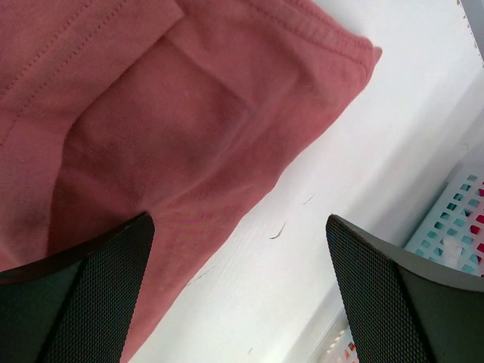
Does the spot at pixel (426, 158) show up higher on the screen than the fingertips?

yep

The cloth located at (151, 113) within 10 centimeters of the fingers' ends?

yep

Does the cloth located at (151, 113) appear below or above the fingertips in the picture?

above

